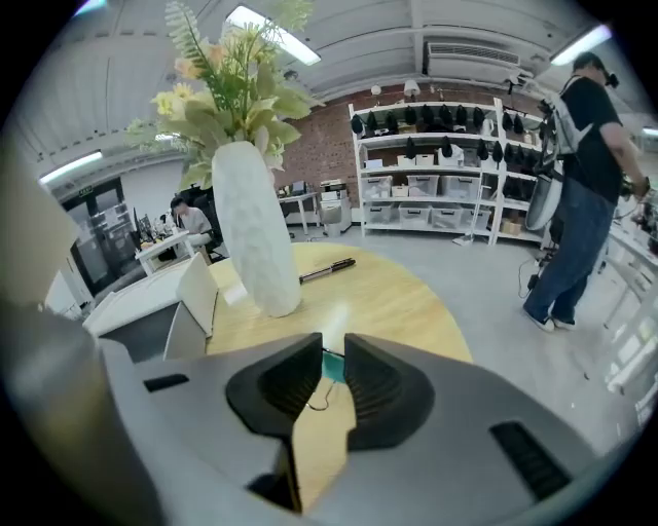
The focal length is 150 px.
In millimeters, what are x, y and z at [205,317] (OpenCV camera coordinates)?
(-173, 79, 166)

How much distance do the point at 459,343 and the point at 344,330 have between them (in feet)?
0.398

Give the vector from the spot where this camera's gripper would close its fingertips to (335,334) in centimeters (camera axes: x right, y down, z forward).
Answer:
(0.9, 2.8, 5.1)

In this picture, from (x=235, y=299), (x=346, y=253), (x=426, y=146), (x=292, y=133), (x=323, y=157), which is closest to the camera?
(x=292, y=133)

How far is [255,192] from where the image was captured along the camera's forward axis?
0.125 metres

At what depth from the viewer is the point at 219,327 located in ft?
0.584

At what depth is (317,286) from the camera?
24.1cm

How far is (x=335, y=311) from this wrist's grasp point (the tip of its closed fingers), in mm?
81

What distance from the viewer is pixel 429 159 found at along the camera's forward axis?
163.2 centimetres

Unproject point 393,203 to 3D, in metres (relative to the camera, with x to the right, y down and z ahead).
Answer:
(0.918, -0.858, 2.244)

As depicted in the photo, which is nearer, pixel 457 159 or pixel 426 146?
pixel 457 159

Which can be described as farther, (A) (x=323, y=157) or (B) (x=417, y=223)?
(A) (x=323, y=157)

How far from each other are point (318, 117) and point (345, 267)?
3480 millimetres

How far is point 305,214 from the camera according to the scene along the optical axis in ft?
11.235

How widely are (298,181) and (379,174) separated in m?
1.831

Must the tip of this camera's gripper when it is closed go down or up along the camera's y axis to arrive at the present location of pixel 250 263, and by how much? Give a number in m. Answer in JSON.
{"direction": "up", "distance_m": 0.049}

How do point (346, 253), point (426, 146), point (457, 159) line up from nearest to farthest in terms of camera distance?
1. point (346, 253)
2. point (457, 159)
3. point (426, 146)

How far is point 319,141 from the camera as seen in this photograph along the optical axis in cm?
260.1

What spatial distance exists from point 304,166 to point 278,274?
11.456ft

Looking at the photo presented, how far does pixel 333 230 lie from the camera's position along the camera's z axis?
8.422 ft

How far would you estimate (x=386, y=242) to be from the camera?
212.6 cm

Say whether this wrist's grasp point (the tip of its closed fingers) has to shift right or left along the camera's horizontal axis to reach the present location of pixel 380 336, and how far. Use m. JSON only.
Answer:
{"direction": "right", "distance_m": 0.056}

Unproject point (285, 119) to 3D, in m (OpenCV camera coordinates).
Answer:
(-1.059, -3.035, 2.604)

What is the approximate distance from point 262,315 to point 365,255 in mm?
219

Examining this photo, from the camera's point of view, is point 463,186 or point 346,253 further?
point 463,186

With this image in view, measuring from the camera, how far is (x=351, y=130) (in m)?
2.290

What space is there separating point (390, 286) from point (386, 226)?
7.324 feet
